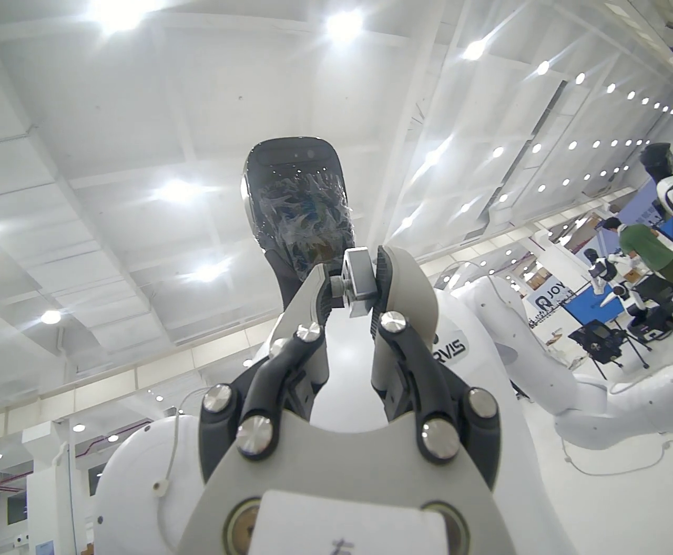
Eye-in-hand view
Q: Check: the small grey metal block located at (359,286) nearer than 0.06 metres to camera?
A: No.
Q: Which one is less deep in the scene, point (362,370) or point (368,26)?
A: point (362,370)
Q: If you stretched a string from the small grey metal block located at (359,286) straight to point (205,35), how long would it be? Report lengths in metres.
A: 3.91
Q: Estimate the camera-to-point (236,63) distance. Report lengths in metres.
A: 2.85
